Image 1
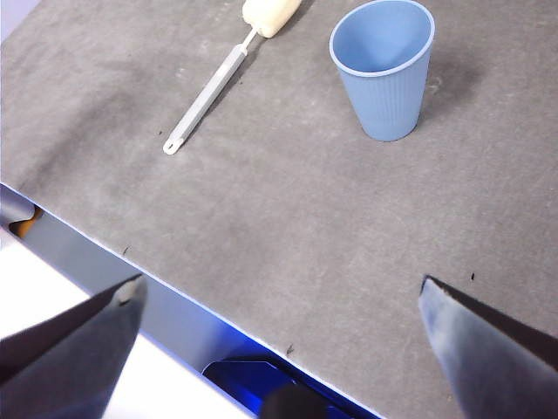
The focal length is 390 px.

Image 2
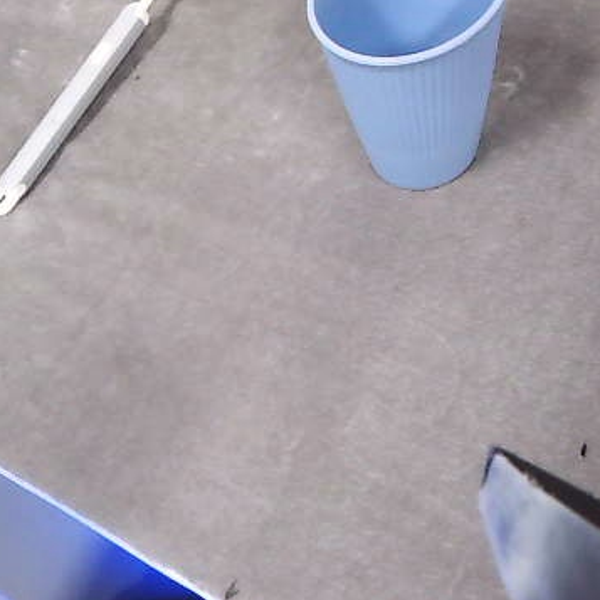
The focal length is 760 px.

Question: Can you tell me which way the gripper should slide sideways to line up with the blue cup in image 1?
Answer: right

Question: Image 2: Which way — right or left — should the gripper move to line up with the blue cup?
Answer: right

